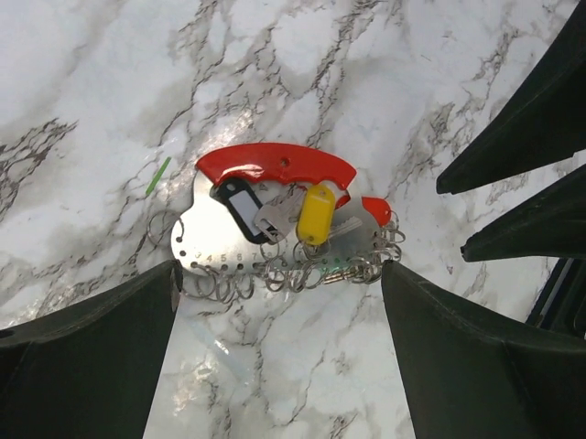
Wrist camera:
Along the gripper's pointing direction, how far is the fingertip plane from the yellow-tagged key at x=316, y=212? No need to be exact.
9 cm along the approach axis.

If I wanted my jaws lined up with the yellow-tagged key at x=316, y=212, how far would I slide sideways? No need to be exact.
2 cm right, approximately.

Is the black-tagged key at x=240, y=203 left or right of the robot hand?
Left!

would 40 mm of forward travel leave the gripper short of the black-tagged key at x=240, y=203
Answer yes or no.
Yes

